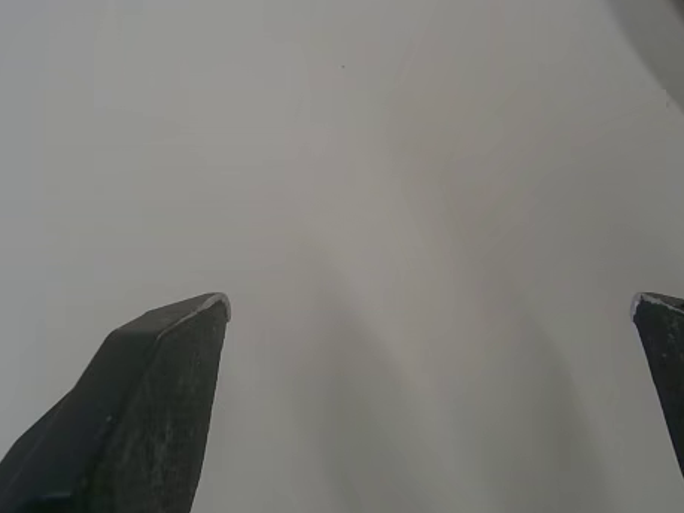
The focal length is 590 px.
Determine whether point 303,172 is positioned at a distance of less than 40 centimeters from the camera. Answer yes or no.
yes
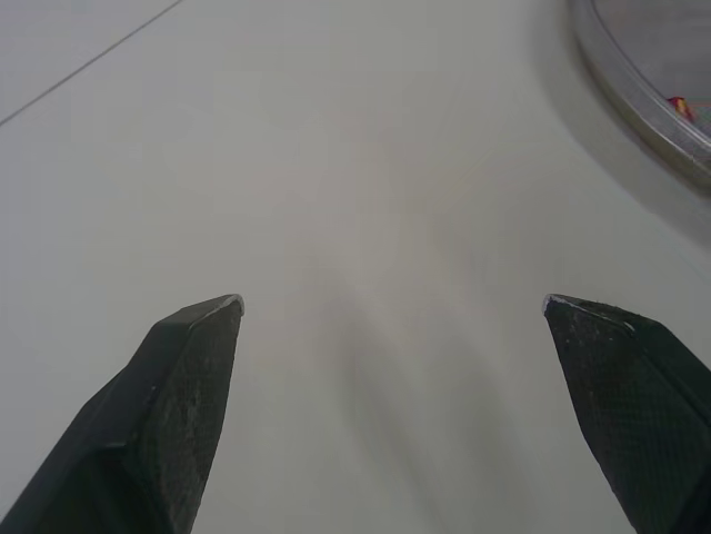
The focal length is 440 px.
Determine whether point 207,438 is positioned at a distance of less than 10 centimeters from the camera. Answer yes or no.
yes
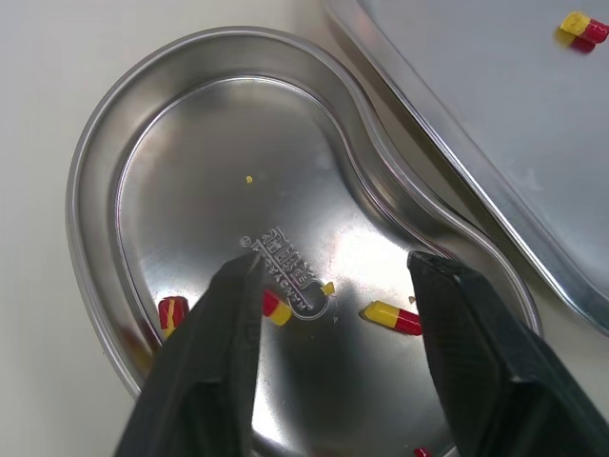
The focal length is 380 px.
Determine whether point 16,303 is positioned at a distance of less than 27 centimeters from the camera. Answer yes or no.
yes
